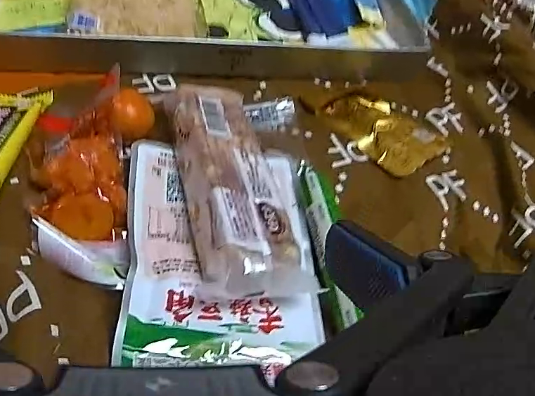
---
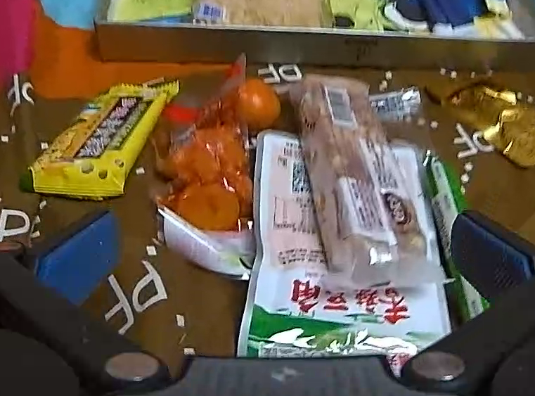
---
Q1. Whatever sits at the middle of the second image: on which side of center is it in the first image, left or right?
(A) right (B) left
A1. (B)

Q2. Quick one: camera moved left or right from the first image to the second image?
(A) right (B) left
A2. (B)

